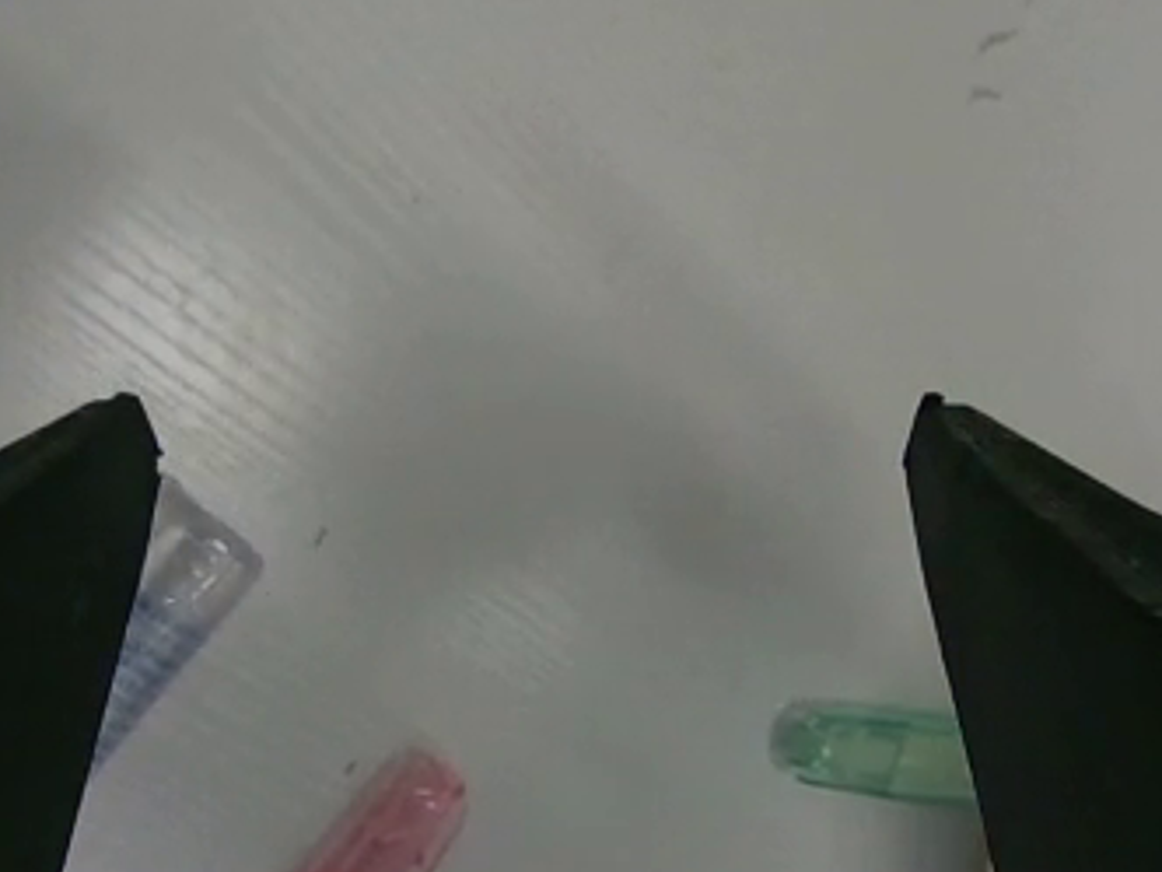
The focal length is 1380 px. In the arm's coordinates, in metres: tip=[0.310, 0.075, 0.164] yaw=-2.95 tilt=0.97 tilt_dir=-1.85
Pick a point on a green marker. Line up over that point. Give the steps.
Green marker: pixel (890, 751)
Going straight down, the gripper lands at: (123, 325)
Gap right in the image ≈ 0.218 m
Gap up in the image ≈ -0.139 m
Image right, in the arm's axes = (cos(yaw), sin(yaw)) = (cos(-2.95), sin(-2.95)) = (-0.982, -0.190)
Image up, in the arm's axes = (-sin(yaw), cos(yaw)) = (0.190, -0.982)
Move = gap right × image right + gap up × image up = 0.218 × (-0.982, -0.190) + (-0.139) × (0.190, -0.982) = (-0.240, 0.095) m
New position = tip + move = (0.310, 0.075) + (-0.240, 0.095) = (0.070, 0.170) m
Length of the move = √((-0.240)² + 0.095²) = 0.258 m
Lined up before moving (within 0.02 m)? 0.258 ≥ 0.02, so no
